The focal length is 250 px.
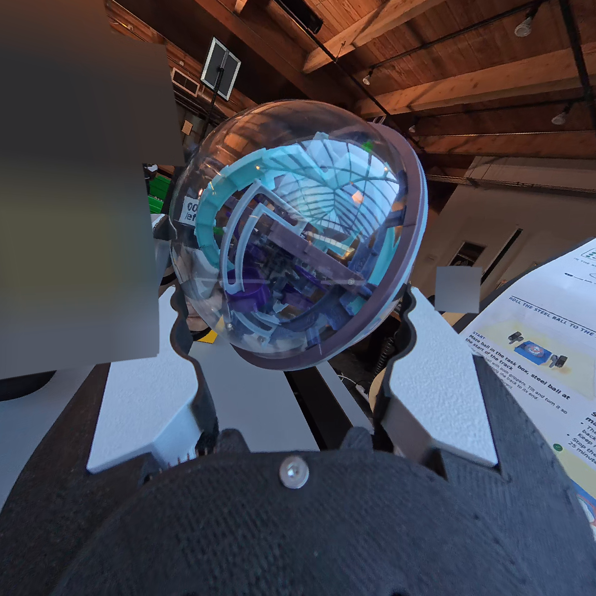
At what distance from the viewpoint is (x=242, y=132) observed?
0.127m

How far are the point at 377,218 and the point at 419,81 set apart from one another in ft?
16.323

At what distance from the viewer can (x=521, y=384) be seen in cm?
29.3

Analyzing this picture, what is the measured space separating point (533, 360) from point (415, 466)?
35.7 centimetres

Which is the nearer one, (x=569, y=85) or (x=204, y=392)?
(x=204, y=392)

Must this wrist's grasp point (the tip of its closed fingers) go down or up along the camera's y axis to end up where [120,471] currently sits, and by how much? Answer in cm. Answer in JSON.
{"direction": "down", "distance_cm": 5.1}

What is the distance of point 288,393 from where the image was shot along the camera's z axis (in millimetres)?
532

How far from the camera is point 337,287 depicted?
0.114 metres

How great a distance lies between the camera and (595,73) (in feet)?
6.911

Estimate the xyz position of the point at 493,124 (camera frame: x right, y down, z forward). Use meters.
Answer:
(2.887, -2.561, 3.694)

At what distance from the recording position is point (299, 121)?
0.122 m

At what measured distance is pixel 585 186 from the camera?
3341 millimetres

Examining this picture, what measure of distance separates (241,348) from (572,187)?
16.337 ft

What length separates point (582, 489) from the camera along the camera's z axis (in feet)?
0.751

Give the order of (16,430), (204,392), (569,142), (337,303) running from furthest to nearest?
(569,142), (16,430), (337,303), (204,392)

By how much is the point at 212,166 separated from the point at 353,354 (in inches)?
107.50

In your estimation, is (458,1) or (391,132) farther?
(458,1)

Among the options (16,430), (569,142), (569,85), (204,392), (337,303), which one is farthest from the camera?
(569,142)

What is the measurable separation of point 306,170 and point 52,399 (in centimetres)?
42.0

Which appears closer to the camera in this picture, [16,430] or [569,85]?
[16,430]

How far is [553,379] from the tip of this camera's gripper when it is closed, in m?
0.328

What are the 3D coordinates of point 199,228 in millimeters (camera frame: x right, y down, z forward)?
(-50, -36, 128)

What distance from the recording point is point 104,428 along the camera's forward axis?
0.062m

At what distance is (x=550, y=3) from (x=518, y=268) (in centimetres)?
290.0

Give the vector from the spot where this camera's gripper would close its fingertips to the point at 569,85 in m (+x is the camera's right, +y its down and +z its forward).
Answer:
(2.501, -1.943, 2.152)

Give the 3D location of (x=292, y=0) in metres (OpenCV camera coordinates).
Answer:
(-0.061, -3.345, 2.811)

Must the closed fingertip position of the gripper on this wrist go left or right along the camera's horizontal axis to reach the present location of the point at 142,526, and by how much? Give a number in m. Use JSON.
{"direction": "left", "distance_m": 0.025}
